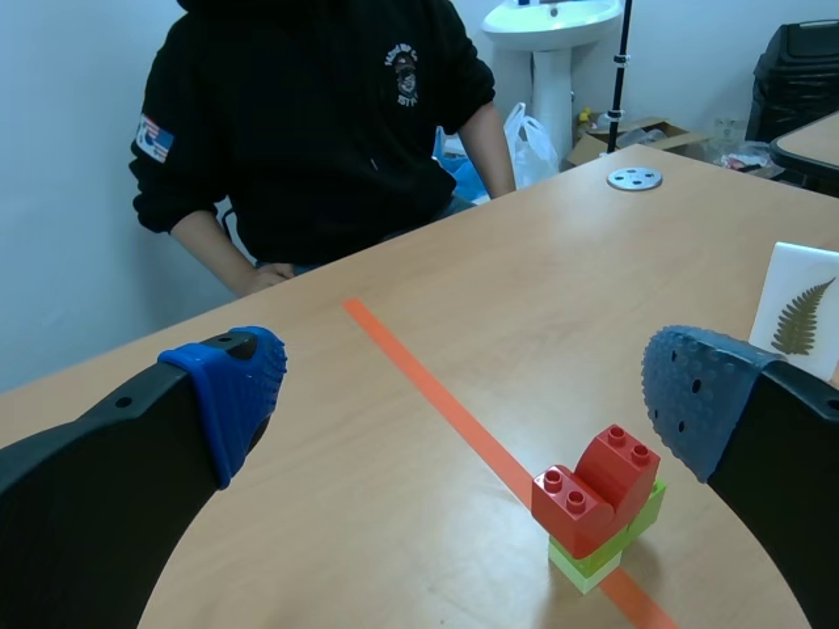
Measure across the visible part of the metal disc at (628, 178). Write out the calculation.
Actual size ≈ 7.6 cm
Edge pixels: (607, 178), (662, 178)
Apparent size = 662 - 607 = 55 px
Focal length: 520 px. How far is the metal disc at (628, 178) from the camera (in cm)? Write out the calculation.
Depth = focal length × actual size / apparent size = 520 × 7.6 / 55 = 71.9 cm
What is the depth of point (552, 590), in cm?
31.2
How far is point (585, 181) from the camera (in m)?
0.77
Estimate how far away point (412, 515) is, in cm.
36.3
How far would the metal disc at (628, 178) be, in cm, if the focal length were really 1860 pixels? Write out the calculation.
Depth = focal length × actual size / apparent size = 1860 × 7.6 / 55 = 257.0 cm
